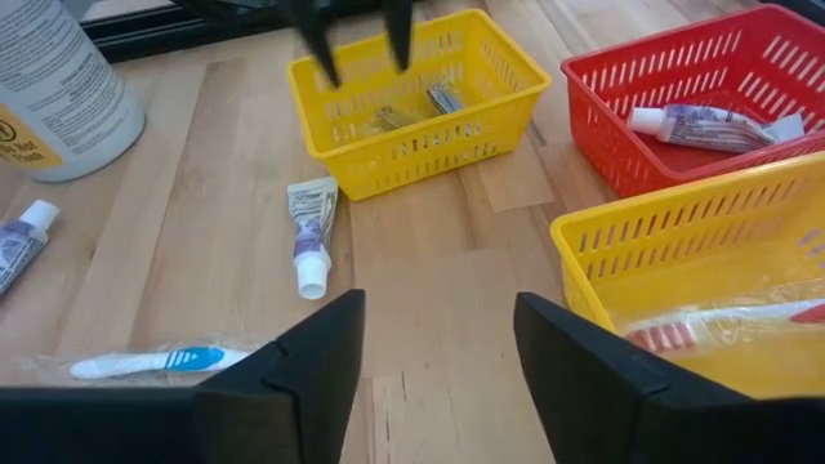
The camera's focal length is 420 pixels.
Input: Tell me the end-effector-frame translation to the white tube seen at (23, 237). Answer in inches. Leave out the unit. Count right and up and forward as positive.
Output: (-10.9, -1.9, 6.8)
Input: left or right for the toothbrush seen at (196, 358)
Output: left
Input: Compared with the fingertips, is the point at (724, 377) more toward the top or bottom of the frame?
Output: Bottom.
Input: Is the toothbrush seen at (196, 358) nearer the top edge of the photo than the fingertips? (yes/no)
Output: No.
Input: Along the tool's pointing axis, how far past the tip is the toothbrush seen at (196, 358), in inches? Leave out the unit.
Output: 3.6
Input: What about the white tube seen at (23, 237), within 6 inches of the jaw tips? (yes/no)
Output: No.
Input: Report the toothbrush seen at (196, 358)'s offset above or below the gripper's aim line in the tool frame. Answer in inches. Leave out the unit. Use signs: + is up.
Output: -3.4
